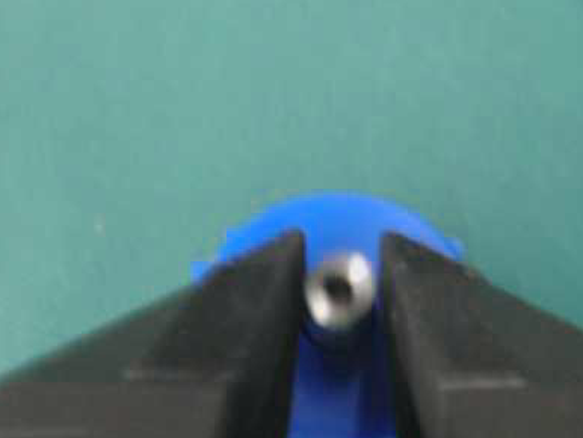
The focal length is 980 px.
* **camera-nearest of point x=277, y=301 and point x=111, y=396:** Point x=111, y=396
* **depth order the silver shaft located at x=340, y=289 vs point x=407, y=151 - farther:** Point x=407, y=151
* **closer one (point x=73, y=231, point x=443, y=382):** Point x=443, y=382
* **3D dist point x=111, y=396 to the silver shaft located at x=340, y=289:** 5.4cm
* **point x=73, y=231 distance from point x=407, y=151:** 8.1cm
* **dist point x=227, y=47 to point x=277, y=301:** 13.8cm
